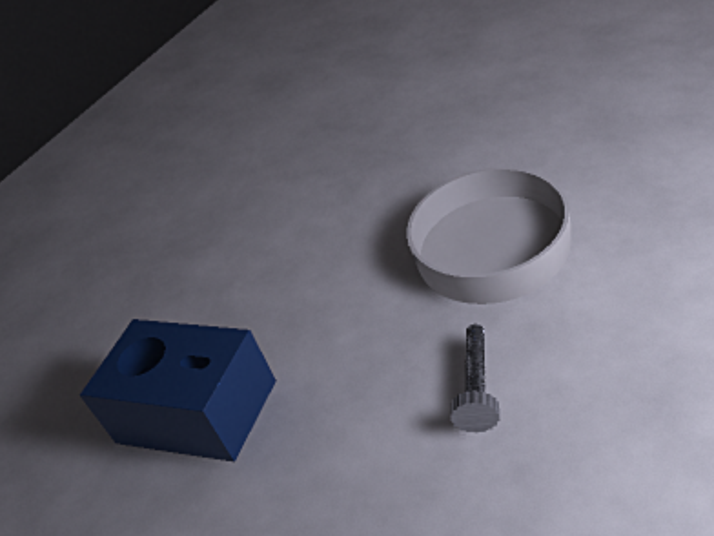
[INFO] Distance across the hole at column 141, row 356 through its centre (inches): 1.2
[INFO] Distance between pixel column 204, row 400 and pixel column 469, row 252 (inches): 8.5
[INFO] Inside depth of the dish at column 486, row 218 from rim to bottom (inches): 1.0
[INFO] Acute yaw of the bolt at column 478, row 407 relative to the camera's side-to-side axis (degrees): 84
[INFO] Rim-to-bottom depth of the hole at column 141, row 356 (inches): 0.9
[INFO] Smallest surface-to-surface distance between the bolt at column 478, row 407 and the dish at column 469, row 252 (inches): 1.3
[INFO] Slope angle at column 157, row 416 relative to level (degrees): 90
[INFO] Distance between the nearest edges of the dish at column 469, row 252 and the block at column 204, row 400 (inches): 4.8
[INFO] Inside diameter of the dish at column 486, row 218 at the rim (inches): 4.4
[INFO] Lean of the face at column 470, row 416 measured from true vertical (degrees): 0
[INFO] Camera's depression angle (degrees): 41
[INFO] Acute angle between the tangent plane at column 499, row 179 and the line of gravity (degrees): 4
